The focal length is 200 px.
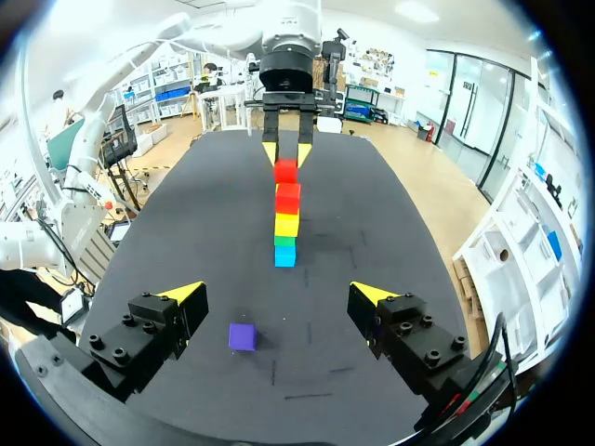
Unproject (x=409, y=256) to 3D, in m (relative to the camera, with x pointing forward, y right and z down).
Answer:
(0.312, 0.233, 0.075)

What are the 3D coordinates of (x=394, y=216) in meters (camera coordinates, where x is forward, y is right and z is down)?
(0.389, 0.242, 0.000)

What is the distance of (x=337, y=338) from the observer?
21.9 centimetres

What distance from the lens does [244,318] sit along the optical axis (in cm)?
23.9

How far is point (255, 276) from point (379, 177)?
43.2cm

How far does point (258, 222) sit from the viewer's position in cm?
37.1

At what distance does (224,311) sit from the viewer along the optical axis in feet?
0.801

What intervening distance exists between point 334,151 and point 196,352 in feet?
2.081

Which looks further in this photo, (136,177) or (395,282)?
(136,177)

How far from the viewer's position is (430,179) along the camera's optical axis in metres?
2.032

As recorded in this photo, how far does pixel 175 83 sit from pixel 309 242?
15.344 feet

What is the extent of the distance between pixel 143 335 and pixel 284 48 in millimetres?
286

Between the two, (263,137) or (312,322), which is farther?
(263,137)

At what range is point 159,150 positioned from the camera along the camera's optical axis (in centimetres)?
240.9

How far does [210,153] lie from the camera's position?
1.902 ft

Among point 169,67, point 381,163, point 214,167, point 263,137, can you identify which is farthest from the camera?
point 169,67

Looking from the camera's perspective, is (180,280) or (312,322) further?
(180,280)

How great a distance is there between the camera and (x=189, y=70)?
2.789 m

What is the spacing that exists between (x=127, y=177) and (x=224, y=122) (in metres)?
1.545

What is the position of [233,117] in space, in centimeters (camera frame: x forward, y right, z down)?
(284.7, -84.4, -162.6)

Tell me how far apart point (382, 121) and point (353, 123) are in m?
0.886

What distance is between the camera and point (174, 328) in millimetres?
61

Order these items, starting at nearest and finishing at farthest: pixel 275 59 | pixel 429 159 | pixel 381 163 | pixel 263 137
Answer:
pixel 275 59 → pixel 263 137 → pixel 381 163 → pixel 429 159
